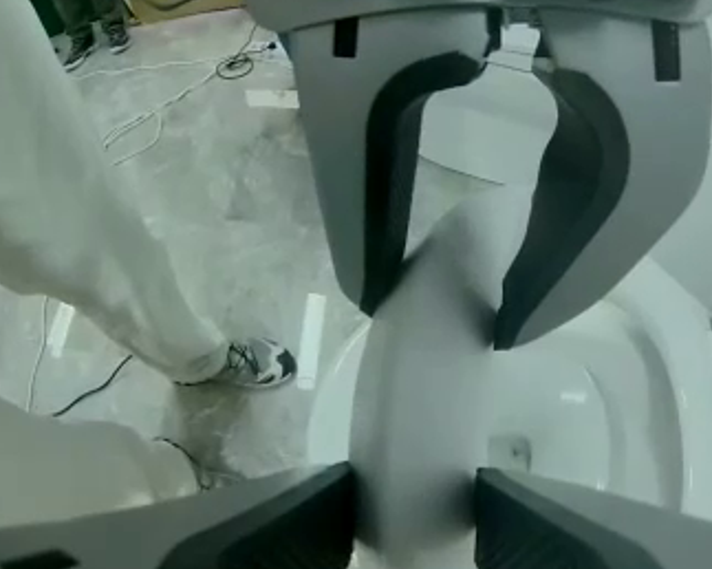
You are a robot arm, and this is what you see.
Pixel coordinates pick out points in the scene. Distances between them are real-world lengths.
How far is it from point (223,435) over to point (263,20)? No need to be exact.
about 775mm

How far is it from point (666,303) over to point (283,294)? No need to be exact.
about 748mm

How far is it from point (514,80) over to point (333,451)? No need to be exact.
about 841mm

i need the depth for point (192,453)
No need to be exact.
about 671mm

